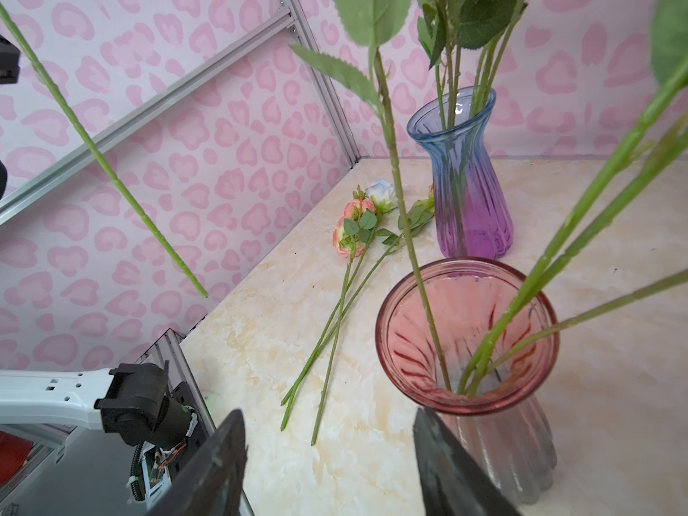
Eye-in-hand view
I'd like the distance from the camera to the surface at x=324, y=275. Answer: 0.607 meters.
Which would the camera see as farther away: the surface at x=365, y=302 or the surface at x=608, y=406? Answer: The surface at x=365, y=302.
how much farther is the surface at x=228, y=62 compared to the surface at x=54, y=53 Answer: 0.151 meters.
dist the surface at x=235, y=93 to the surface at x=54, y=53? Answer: 0.334 meters.
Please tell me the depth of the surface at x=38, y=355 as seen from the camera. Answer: 0.576 meters.
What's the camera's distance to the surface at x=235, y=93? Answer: 0.706 meters.
